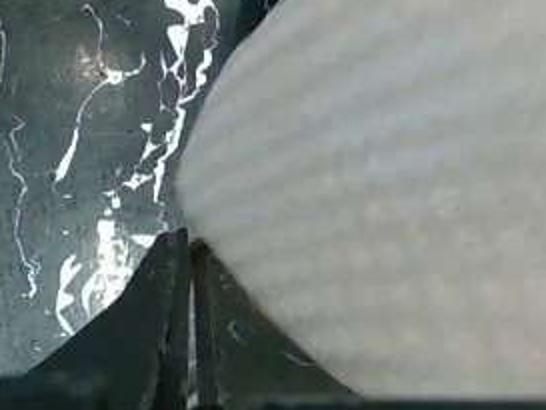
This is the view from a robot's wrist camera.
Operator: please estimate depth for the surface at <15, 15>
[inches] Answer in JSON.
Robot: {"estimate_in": 8.5}
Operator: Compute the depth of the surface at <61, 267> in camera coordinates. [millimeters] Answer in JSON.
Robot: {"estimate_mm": 272}
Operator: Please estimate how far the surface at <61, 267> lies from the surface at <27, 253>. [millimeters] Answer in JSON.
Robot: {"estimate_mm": 17}
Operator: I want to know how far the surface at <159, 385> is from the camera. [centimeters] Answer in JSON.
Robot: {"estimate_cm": 8.0}
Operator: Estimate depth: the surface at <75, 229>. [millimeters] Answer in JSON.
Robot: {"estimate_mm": 269}
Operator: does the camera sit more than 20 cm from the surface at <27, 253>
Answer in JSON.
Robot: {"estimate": true}
